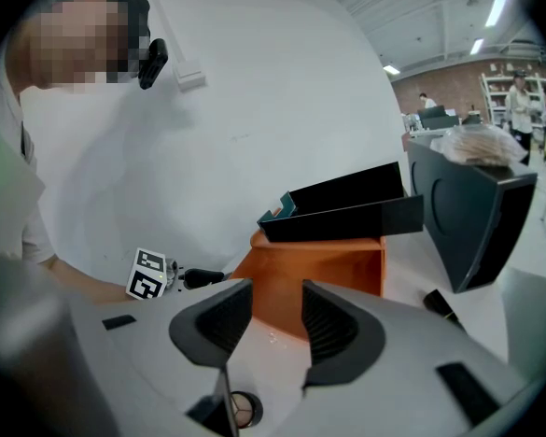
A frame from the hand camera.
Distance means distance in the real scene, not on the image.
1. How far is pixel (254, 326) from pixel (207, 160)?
About 435 millimetres
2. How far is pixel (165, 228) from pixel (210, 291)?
About 409 millimetres
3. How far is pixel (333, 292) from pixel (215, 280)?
About 328 millimetres
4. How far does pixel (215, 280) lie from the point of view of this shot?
About 330 millimetres
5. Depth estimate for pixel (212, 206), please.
About 422 millimetres
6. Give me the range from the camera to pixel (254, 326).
About 203 millimetres
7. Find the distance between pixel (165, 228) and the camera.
About 367 millimetres
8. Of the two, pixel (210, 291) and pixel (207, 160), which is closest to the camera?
Pixel (210, 291)
